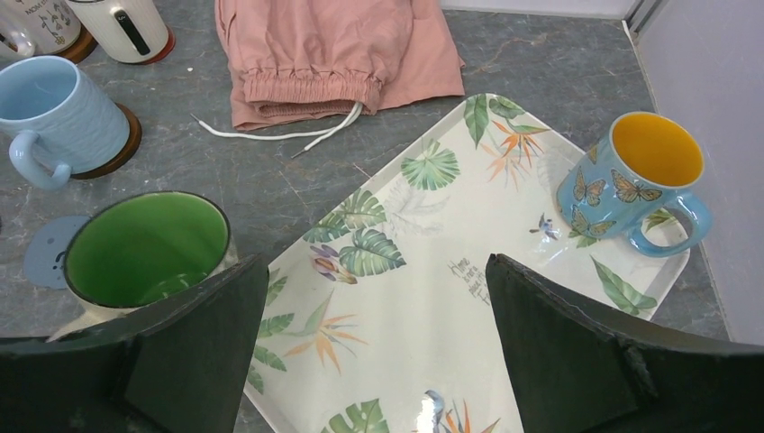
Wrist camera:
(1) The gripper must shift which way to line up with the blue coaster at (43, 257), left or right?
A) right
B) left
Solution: B
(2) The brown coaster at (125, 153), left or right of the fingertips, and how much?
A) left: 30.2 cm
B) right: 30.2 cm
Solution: A
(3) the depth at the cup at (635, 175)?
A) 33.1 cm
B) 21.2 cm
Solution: A
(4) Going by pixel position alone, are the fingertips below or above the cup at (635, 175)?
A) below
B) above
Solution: A
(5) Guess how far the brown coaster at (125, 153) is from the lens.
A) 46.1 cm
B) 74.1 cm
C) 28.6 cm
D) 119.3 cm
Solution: A
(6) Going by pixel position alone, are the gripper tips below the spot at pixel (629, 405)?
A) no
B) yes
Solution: A
